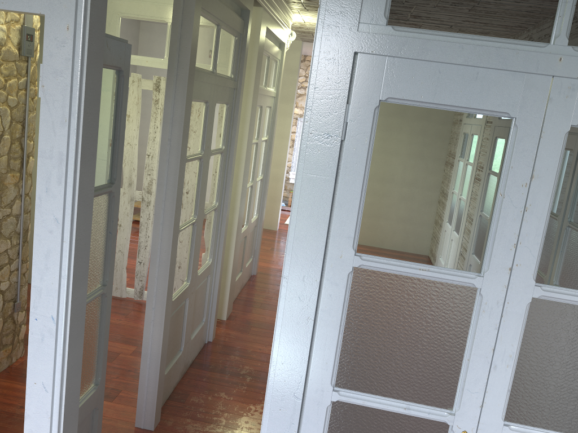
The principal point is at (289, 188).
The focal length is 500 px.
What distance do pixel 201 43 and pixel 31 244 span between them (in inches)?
126

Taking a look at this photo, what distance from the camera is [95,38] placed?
5.02 feet

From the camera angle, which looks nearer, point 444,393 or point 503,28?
point 503,28

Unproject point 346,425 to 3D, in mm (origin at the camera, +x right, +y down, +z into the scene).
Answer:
(177, 733, 1546)

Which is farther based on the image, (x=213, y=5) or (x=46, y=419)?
(x=213, y=5)

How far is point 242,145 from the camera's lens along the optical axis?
4336mm

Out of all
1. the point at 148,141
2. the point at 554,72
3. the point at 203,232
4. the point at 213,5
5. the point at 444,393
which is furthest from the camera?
the point at 203,232

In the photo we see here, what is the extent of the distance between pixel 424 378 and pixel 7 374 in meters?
3.04

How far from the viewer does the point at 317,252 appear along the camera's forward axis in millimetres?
1452

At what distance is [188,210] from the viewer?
14.9 feet

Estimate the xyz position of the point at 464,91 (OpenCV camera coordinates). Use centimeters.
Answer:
(47, -26, 134)

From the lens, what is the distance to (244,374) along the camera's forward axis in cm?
374

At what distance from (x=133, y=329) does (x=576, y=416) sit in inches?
139

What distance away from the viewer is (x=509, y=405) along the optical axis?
1.46m

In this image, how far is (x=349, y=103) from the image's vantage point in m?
1.41

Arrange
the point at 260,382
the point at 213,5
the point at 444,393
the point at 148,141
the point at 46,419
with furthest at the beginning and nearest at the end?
the point at 148,141 > the point at 260,382 > the point at 213,5 > the point at 46,419 > the point at 444,393

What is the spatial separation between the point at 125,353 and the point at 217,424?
1.07 metres

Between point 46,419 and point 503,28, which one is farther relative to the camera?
point 46,419

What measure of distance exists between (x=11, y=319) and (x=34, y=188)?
1637mm

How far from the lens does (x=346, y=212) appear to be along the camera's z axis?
4.70ft

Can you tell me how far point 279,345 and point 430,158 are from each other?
710 millimetres

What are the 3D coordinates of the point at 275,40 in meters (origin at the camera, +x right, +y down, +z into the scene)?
(-0.14, -1.55, 5.23)

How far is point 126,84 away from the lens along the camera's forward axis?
198cm
